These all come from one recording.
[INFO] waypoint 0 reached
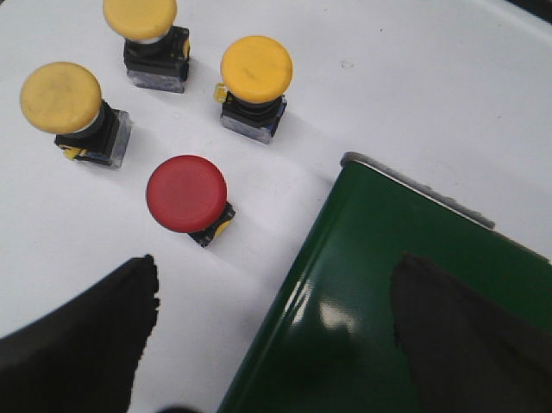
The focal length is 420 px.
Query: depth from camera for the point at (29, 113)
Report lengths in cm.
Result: The estimated depth of the point at (29, 113) from the camera is 20.5 cm.
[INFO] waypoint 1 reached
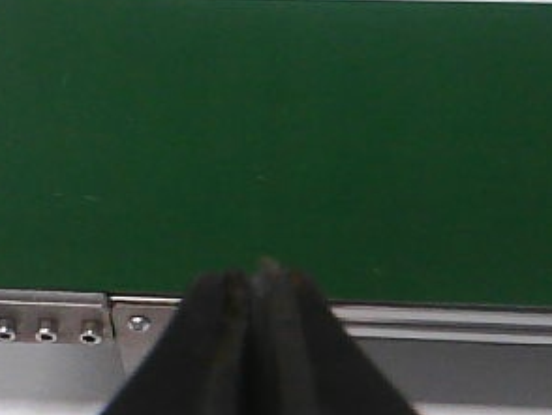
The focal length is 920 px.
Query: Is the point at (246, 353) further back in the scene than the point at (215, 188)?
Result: no
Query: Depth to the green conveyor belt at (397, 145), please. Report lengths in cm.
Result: The camera is separated from the green conveyor belt at (397, 145) by 34.9 cm.
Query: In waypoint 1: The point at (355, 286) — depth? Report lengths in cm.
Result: The camera depth at the point at (355, 286) is 31.2 cm.
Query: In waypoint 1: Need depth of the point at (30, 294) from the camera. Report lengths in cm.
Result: The depth of the point at (30, 294) is 30.6 cm.
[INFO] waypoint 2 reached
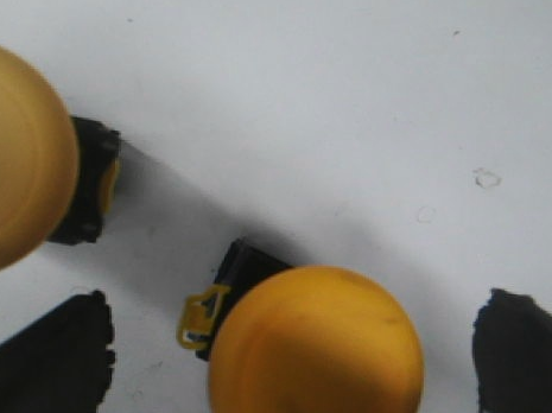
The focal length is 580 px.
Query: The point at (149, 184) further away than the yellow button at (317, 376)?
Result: yes
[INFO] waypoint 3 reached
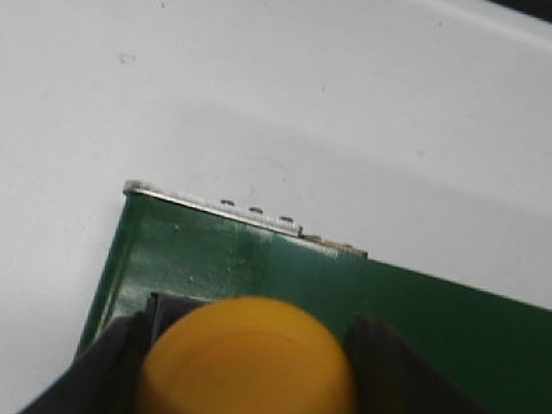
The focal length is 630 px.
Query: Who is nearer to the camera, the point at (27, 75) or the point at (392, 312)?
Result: Measured from the camera, the closer of the point at (27, 75) and the point at (392, 312) is the point at (392, 312).
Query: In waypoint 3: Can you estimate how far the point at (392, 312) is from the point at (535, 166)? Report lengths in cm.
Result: Between the point at (535, 166) and the point at (392, 312), the distance is 17.1 cm.
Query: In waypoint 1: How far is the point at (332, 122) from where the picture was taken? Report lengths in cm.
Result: From the lens, the point at (332, 122) is about 35.5 cm away.
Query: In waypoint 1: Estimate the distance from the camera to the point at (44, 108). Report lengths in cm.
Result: By my estimate, the point at (44, 108) is 35.6 cm from the camera.
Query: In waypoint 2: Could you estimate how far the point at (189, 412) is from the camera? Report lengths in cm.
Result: The point at (189, 412) has a depth from the camera of 17.2 cm.
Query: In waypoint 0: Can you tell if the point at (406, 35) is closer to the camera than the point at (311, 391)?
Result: no
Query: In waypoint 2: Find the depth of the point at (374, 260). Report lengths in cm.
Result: The camera sees the point at (374, 260) at a depth of 18.0 cm.
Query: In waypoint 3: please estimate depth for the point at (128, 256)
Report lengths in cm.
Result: The camera sees the point at (128, 256) at a depth of 26.5 cm.
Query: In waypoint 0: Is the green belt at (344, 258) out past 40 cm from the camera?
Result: no
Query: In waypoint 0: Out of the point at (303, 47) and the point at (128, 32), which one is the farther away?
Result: For the point at (303, 47) versus the point at (128, 32), the deeper object is the point at (303, 47).
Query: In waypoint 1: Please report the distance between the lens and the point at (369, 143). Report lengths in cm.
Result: The camera depth at the point at (369, 143) is 34.9 cm.
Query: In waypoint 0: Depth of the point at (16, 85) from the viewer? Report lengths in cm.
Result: The distance between the lens and the point at (16, 85) is 28.6 cm.
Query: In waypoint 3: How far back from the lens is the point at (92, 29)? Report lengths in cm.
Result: The camera's distance to the point at (92, 29) comes out to 35.4 cm.
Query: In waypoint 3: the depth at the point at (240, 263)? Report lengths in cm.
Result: Seen from the camera, the point at (240, 263) lies at a depth of 27.5 cm.
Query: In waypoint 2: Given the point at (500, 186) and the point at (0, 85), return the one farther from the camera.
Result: Of the point at (500, 186) and the point at (0, 85), the more remote from the camera is the point at (500, 186).
